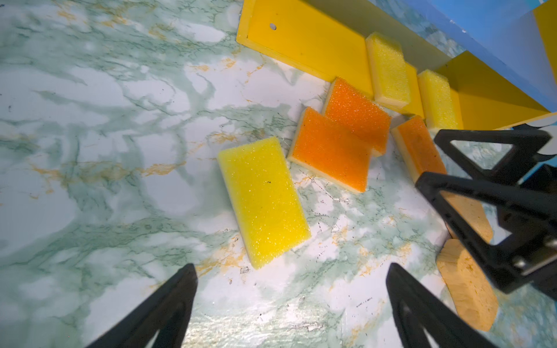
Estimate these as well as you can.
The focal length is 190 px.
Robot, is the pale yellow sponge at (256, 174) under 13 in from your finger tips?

Yes

